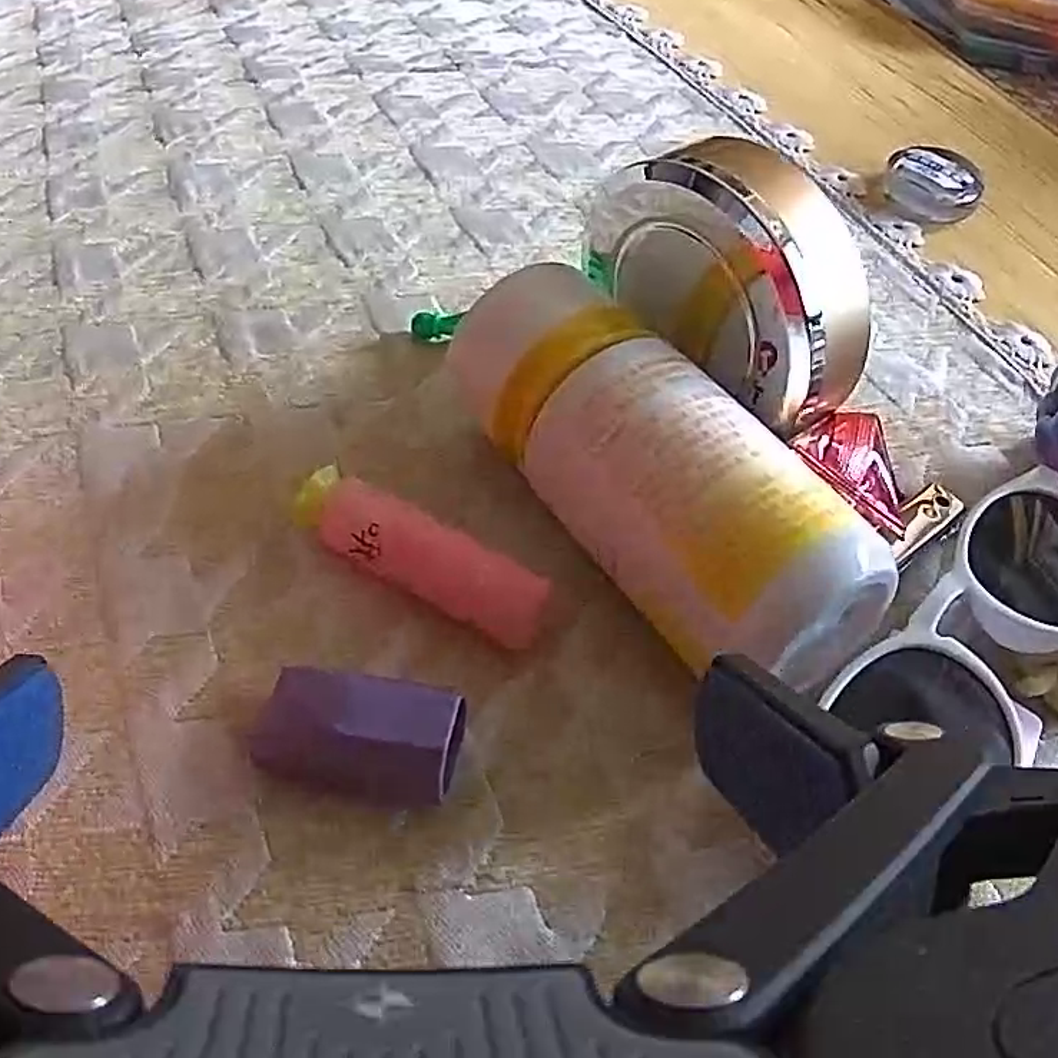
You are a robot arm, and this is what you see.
Prompt: Which way, left or right, should the robot turn its wrist to bring the small purple box at pixel [360, 736] to the middle of the picture? Format: JSON
Response: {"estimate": "left"}

Prompt: If one arm comes in from the left edge of the photo and another from the right, which arm is farther from the small purple box at pixel [360, 736], right or left? Format: JSON
Response: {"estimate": "right"}

